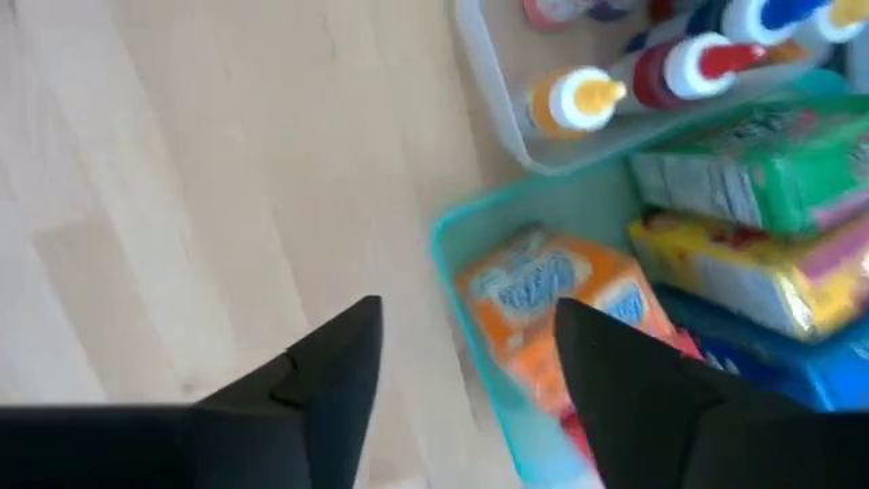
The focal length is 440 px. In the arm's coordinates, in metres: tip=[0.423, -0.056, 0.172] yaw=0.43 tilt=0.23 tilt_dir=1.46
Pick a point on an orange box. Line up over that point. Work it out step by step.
Orange box: pixel (547, 265)
Going straight down, the gripper lands at: (414, 222)
Offset right in the image ≈ 0.066 m
Offset up in the image ≈ -0.015 m
Image right, in the arm's axes = (cos(yaw), sin(yaw)) = (cos(0.43), sin(0.43)) = (0.909, 0.417)
Image up, in the arm's axes = (-sin(yaw), cos(yaw)) = (-0.417, 0.909)
Move = offset right × image right + offset up × image up = 0.066 × (0.909, 0.417) + (-0.015) × (-0.417, 0.909) = (0.066, 0.014) m
New position = tip + move = (0.423, -0.056) + (0.066, 0.014) = (0.489, -0.042) m
Distance to move = √(0.066² + 0.014²) = 0.067 m
Lined up before moving (within 0.02 m)? 0.067 ≥ 0.02, so no
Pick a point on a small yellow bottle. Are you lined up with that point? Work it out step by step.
Small yellow bottle: pixel (565, 107)
Going straight down, the gripper lands at: (414, 222)
Offset right in the image ≈ 0.061 m
Offset up in the image ≈ 0.063 m
Image right, in the arm's axes = (cos(yaw), sin(yaw)) = (cos(0.43), sin(0.43)) = (0.909, 0.417)
Image up, in the arm's axes = (-sin(yaw), cos(yaw)) = (-0.417, 0.909)
Move = offset right × image right + offset up × image up = 0.061 × (0.909, 0.417) + 0.063 × (-0.417, 0.909) = (0.029, 0.083) m
New position = tip + move = (0.423, -0.056) + (0.029, 0.083) = (0.452, 0.027) m
Distance to move = √(0.029² + 0.083²) = 0.088 m
Lined up (within 0.02 m)? 0.088 ≥ 0.02, so no
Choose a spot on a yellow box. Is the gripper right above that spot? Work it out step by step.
Yellow box: pixel (792, 284)
Going straight down, the gripper lands at: (414, 222)
Offset right in the image ≈ 0.162 m
Offset up in the image ≈ -0.015 m
Image right, in the arm's axes = (cos(yaw), sin(yaw)) = (cos(0.43), sin(0.43)) = (0.909, 0.417)
Image up, in the arm's axes = (-sin(yaw), cos(yaw)) = (-0.417, 0.909)
Move = offset right × image right + offset up × image up = 0.162 × (0.909, 0.417) + (-0.015) × (-0.417, 0.909) = (0.154, 0.054) m
New position = tip + move = (0.423, -0.056) + (0.154, 0.054) = (0.577, -0.002) m
Distance to move = √(0.154² + 0.054²) = 0.163 m
Lined up (within 0.02 m)? 0.163 ≥ 0.02, so no
